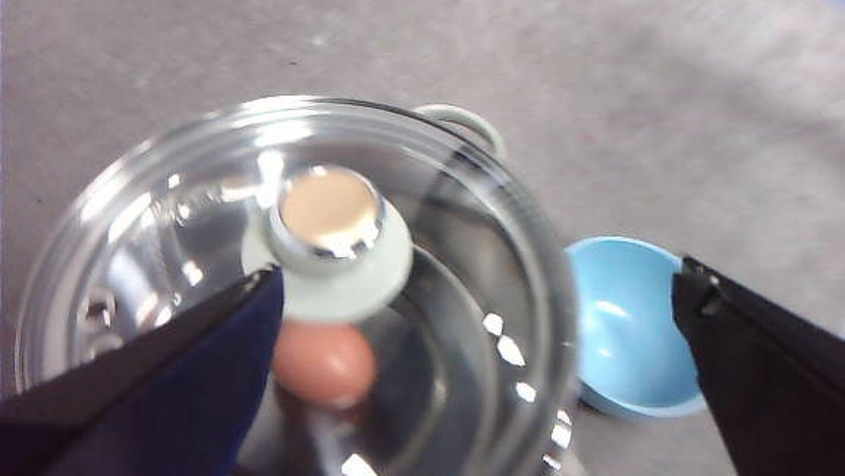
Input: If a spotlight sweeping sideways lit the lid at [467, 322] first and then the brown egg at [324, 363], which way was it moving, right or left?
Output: Left
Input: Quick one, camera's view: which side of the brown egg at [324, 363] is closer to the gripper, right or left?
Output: Right
